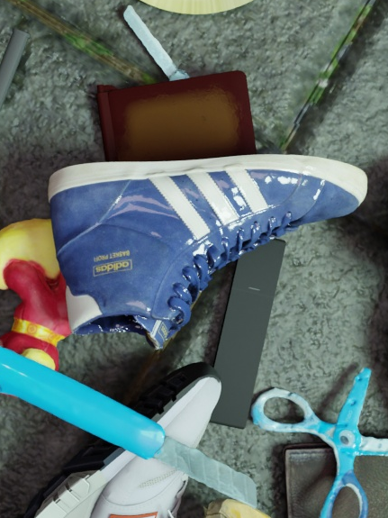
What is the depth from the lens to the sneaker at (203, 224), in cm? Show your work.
Edge pixels: (49, 206), (368, 190)
Actual span across the view ≈ 22.3 cm
Span in pixels = √((368 − 49)² + (206 − 190)²) = 319 px
Focal length ≈ 830 px
Distance = focal length × actual span ÷ span in pixels = 830 × 22.3 ÷ 319 = 58.0 cm
